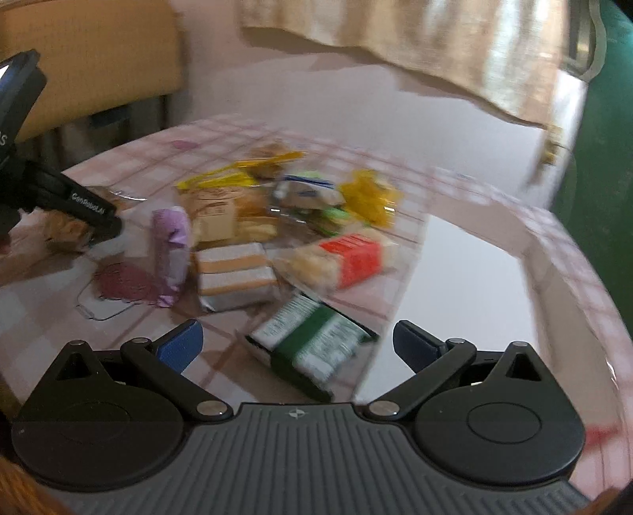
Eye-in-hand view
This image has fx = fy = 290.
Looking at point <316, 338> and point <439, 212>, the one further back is point <439, 212>.
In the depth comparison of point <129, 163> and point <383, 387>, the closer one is point <383, 387>.
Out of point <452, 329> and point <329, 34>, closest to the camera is point <452, 329>.
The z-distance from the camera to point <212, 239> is 22.9 cm.
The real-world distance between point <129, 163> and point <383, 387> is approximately 40.3 cm.
